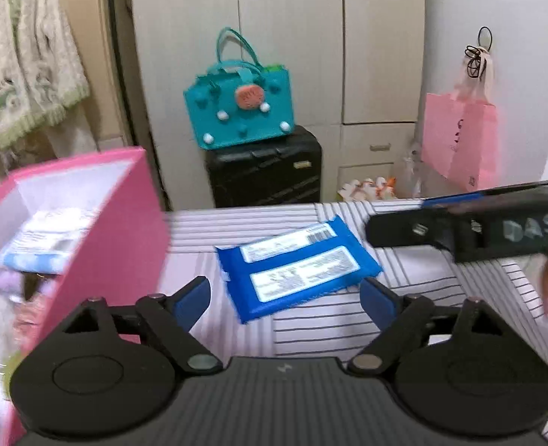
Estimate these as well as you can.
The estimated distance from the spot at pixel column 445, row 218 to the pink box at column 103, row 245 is 7.4 inches.
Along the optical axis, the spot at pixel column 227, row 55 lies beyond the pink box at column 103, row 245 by 24.9 inches.
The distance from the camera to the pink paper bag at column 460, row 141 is 27.0 inches.
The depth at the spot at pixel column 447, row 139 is 29.2 inches.
